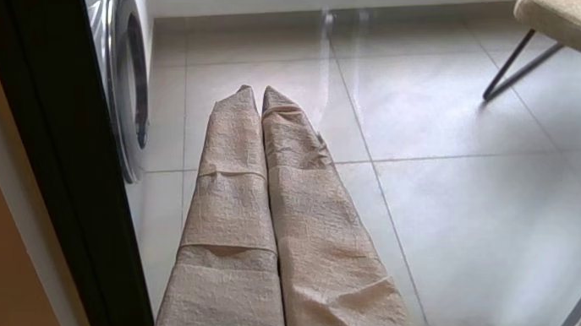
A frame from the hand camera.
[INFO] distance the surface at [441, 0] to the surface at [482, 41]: 0.8 ft
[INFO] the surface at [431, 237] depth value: 5.1 ft
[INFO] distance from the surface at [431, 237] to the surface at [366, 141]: 1.2 ft
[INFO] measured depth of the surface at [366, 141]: 5.8 ft
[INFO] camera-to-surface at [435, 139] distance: 5.9 ft
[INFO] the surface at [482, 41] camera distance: 7.0 ft
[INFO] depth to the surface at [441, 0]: 7.3 ft
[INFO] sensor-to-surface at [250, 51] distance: 6.7 ft
